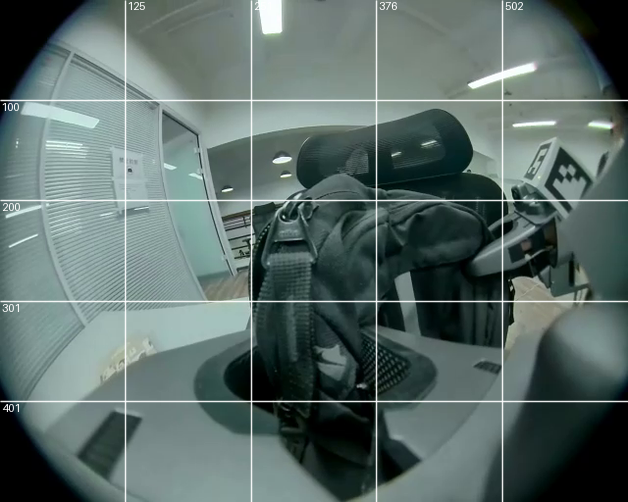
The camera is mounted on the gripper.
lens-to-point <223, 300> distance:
1.60m
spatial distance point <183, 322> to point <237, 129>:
2.56m
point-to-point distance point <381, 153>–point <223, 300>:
2.01m
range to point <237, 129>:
1.68m
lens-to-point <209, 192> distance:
1.84m
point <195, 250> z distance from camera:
1.52m
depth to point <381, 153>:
0.27m
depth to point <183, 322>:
0.29m
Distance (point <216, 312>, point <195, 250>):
1.70m
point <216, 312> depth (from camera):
0.32m
